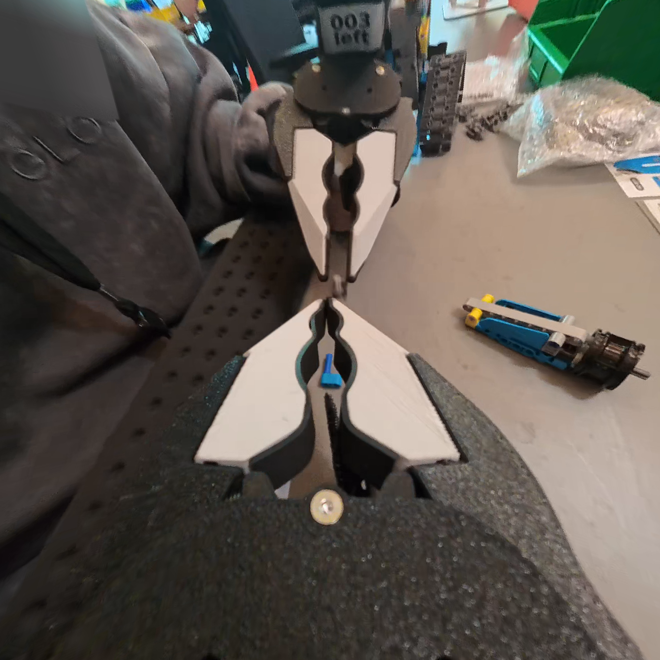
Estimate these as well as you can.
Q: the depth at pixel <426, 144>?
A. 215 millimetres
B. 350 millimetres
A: B.
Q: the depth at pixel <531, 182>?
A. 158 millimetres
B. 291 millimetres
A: B.
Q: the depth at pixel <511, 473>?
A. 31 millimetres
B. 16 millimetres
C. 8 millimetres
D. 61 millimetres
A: D.
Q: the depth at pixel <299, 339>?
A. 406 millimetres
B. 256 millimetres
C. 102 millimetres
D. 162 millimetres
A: C.
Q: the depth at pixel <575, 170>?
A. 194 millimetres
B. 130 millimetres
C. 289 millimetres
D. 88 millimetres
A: C.
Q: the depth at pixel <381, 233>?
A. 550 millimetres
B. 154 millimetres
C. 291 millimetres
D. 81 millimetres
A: C.
